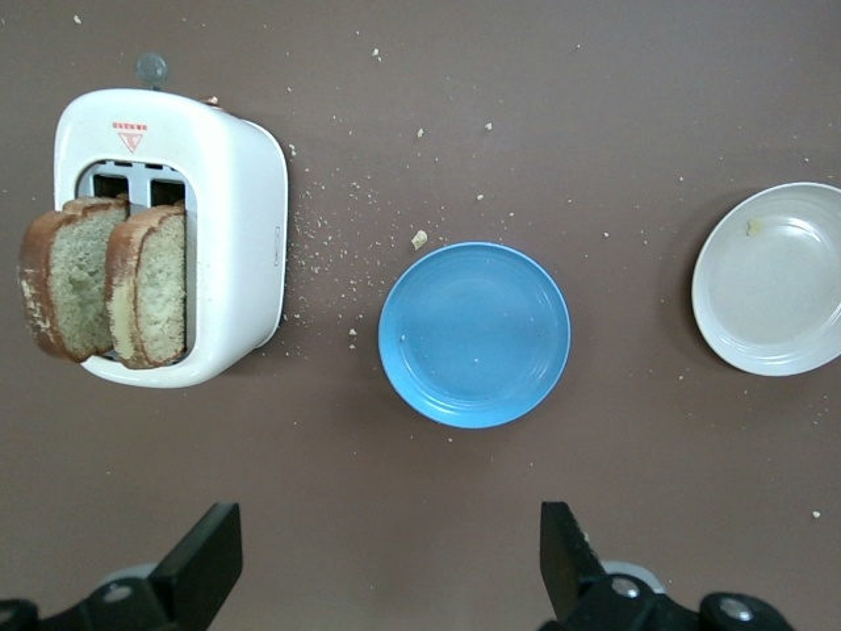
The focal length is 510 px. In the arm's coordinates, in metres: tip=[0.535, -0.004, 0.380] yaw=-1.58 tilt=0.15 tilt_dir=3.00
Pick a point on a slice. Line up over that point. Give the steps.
Slice: pixel (62, 249)
Where the gripper would land: (422, 295)
Gap right in the picture: about -0.219 m
Gap up in the picture: about 0.073 m
Picture right, in the arm's axes = (cos(yaw), sin(yaw)) = (cos(-1.58), sin(-1.58)) = (-0.009, -1.000)
Picture up, in the arm's axes = (-sin(yaw), cos(yaw)) = (1.000, -0.009)
Move = gap right * picture right + gap up * picture up = -0.219 * (-0.009, -1.000) + 0.073 * (1.000, -0.009) = (0.075, 0.218) m
Goal = tip + move = (0.535, -0.004) + (0.075, 0.218) = (0.610, 0.214) m
Length of the move = sqrt(0.075^2 + 0.218^2) = 0.231 m
Lined up before moving (within 0.02 m)? 0.231 >= 0.02, so no
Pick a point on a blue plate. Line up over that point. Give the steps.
Blue plate: pixel (475, 322)
Where the gripper would land: (422, 295)
Gap right in the picture: about 0.055 m
Gap up in the picture: about -0.030 m
Picture right, in the arm's axes = (cos(yaw), sin(yaw)) = (cos(-1.58), sin(-1.58)) = (-0.009, -1.000)
Picture up, in the arm's axes = (-sin(yaw), cos(yaw)) = (1.000, -0.009)
Move = gap right * picture right + gap up * picture up = 0.055 * (-0.009, -1.000) + (-0.030) * (1.000, -0.009) = (-0.030, -0.055) m
Goal = tip + move = (0.535, -0.004) + (-0.030, -0.055) = (0.505, -0.059) m
Length of the move = sqrt((-0.030)^2 + (-0.055)^2) = 0.063 m
Lined up before moving (within 0.02 m)? 0.063 >= 0.02, so no
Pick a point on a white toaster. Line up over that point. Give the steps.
White toaster: pixel (164, 147)
Where the gripper would land: (422, 295)
Gap right in the picture: about -0.174 m
Gap up in the picture: about 0.137 m
Picture right, in the arm's axes = (cos(yaw), sin(yaw)) = (cos(-1.58), sin(-1.58)) = (-0.009, -1.000)
Picture up, in the arm's axes = (-sin(yaw), cos(yaw)) = (1.000, -0.009)
Move = gap right * picture right + gap up * picture up = -0.174 * (-0.009, -1.000) + 0.137 * (1.000, -0.009) = (0.139, 0.173) m
Goal = tip + move = (0.535, -0.004) + (0.139, 0.173) = (0.674, 0.169) m
Length of the move = sqrt(0.139^2 + 0.173^2) = 0.222 m
Lined up before moving (within 0.02 m)? 0.222 >= 0.02, so no
